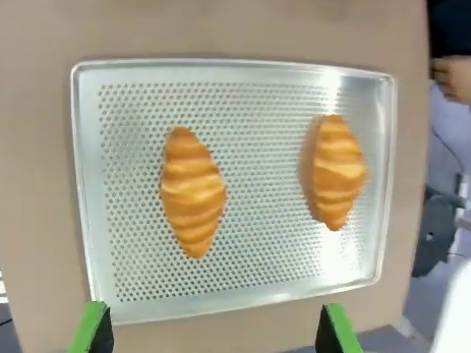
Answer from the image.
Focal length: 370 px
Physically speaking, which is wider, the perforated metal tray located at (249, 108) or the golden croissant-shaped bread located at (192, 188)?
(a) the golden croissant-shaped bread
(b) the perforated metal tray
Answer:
b
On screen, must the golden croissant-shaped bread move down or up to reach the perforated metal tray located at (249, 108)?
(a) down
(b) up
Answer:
b
